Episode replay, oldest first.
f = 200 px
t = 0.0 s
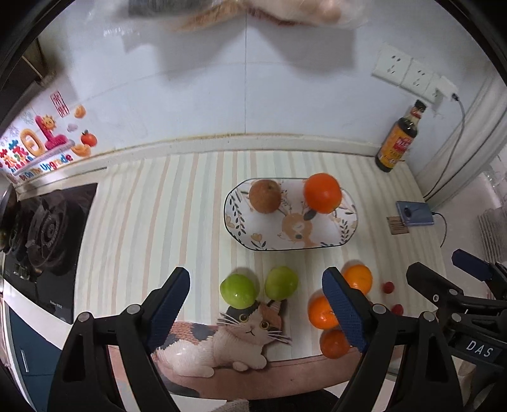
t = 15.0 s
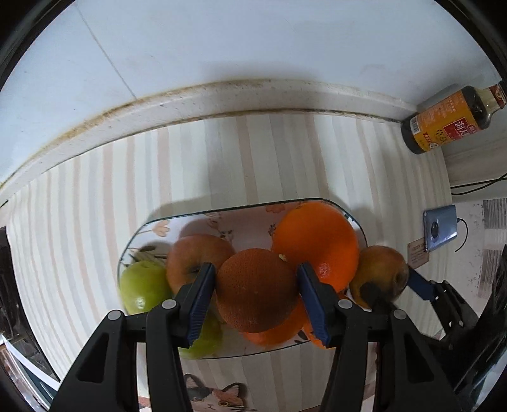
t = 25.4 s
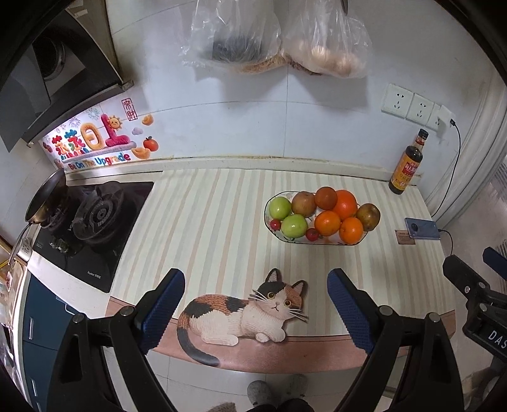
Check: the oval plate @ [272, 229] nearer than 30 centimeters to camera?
No
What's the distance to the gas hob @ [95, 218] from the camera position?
Roughly 49.8 centimeters
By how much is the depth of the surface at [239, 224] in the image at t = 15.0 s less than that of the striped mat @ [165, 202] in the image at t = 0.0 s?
21.5 centimeters
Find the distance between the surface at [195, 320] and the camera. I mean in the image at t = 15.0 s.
Roughly 7.6 centimeters
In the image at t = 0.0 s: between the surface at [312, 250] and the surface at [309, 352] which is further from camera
The surface at [312, 250]
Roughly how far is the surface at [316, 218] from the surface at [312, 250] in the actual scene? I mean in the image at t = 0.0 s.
Roughly 6.9 centimeters
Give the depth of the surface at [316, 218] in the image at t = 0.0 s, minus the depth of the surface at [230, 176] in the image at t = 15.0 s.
18.2 centimeters
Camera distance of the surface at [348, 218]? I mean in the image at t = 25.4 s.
Roughly 41.1 centimeters
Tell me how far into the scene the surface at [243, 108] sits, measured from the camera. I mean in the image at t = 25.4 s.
Roughly 44.9 centimeters
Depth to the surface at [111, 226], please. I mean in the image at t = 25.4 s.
Roughly 48.4 centimeters
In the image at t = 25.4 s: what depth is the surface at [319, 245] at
Roughly 44.7 centimeters
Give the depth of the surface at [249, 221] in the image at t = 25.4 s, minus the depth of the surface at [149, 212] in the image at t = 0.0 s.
10.9 centimeters
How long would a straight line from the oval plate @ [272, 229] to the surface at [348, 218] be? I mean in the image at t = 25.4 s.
Roughly 17.9 centimeters
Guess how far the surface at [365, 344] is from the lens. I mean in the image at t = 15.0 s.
Roughly 4.9 centimeters
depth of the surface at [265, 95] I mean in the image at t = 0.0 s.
Roughly 34.4 centimeters
